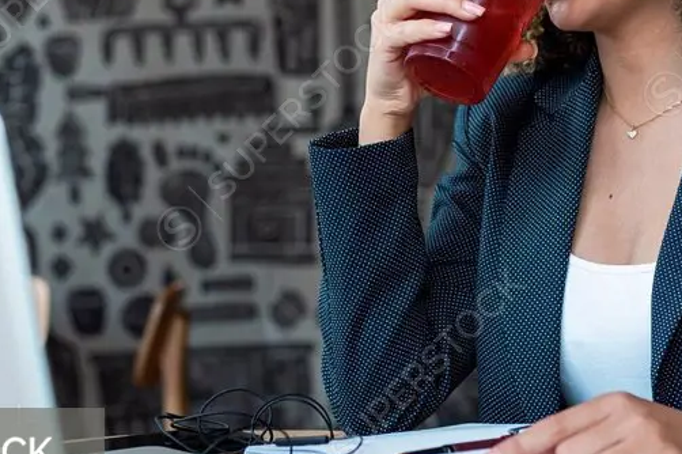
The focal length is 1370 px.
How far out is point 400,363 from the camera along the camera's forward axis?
1.44 m

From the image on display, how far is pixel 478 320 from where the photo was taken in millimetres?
1498

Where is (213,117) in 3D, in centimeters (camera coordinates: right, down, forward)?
(-37, -32, 404)

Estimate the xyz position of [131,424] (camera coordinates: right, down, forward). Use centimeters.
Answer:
(-61, 57, 403)

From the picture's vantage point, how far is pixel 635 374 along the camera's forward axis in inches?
53.1

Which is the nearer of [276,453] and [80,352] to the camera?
[276,453]

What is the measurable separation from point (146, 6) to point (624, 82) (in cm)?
266

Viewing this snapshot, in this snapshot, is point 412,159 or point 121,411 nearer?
point 412,159

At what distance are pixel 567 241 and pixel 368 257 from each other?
21 cm

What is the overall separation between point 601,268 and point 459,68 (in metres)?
0.26

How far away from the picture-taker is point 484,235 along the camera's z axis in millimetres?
1543

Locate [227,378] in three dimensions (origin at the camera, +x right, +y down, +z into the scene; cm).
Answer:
(-33, 45, 409)

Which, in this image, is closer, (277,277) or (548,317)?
(548,317)

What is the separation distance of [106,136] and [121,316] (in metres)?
0.52

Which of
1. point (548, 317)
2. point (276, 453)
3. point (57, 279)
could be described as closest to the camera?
point (276, 453)

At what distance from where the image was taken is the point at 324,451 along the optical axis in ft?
3.76

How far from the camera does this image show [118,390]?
4.04 meters

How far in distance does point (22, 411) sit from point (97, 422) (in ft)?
3.92

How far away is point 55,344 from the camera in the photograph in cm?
401

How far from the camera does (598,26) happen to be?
1466 mm

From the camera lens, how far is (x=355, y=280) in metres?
1.43

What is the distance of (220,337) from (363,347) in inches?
106

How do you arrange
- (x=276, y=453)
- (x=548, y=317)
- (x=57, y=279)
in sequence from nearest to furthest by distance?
1. (x=276, y=453)
2. (x=548, y=317)
3. (x=57, y=279)
